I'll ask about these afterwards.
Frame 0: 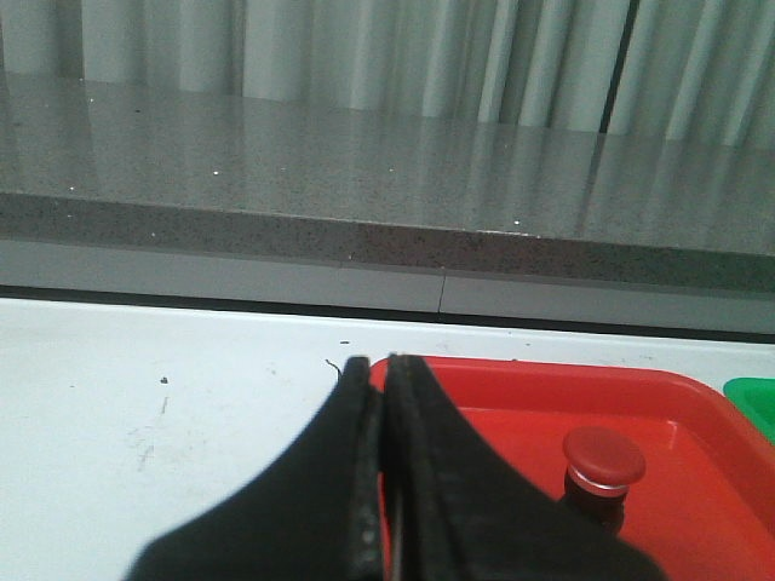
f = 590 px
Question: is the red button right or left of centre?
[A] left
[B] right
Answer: B

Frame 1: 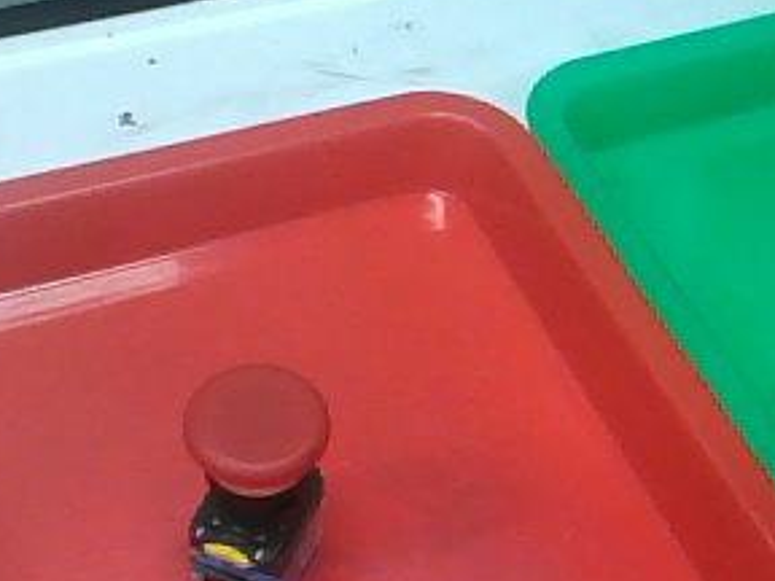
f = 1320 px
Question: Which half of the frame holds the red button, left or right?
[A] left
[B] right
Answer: A

